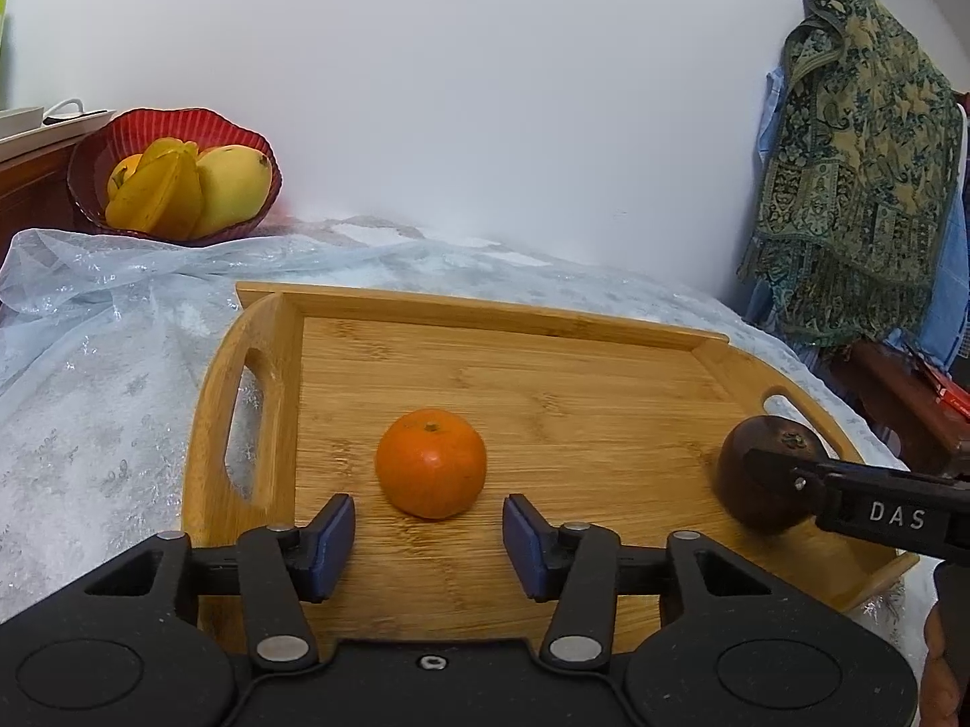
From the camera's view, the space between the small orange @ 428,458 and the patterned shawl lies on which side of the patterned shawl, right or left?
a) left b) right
a
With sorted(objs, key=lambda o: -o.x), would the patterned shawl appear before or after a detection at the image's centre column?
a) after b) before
b
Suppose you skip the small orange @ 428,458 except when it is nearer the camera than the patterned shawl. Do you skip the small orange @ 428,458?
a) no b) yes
a
